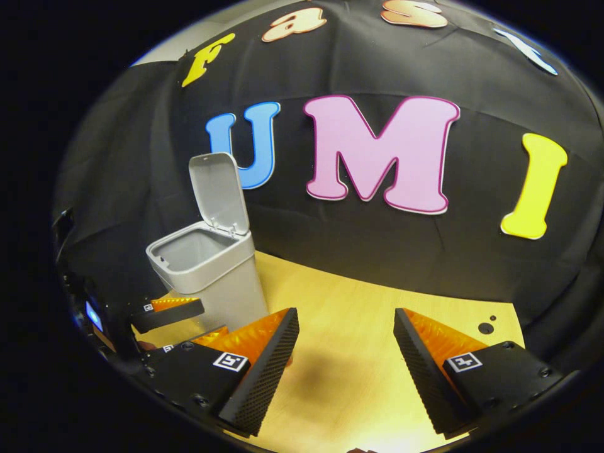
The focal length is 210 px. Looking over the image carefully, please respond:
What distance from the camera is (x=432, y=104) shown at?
0.930ft

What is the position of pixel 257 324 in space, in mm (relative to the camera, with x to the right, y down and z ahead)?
(-34, 74, 119)

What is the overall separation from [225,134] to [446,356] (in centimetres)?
80.8

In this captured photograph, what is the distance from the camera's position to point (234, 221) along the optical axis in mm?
435

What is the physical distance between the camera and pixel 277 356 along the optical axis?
0.091 metres

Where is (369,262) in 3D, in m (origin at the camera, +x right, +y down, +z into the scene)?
(0.201, 0.123, 0.577)

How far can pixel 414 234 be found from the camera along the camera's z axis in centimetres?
44.7

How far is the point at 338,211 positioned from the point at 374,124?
0.900 ft

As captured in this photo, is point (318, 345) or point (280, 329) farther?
point (318, 345)

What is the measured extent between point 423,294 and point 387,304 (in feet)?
0.435

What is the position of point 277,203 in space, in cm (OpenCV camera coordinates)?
(-8.0, -8.3, 64.5)

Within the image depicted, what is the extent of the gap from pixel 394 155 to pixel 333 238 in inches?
12.96

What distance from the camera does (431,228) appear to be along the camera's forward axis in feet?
1.352

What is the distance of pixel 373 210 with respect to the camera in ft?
1.577

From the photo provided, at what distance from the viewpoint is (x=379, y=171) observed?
0.422m

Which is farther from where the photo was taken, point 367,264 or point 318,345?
point 367,264

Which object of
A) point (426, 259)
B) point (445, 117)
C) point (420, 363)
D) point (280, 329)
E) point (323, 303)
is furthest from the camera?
point (323, 303)

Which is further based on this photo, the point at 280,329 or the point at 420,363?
the point at 280,329

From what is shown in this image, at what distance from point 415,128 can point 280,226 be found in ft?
1.741

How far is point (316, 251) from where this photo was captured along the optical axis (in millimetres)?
671

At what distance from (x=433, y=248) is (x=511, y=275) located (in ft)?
0.911

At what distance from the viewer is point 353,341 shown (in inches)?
16.58

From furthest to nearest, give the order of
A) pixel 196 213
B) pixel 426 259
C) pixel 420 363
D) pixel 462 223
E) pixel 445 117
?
pixel 196 213, pixel 426 259, pixel 462 223, pixel 445 117, pixel 420 363
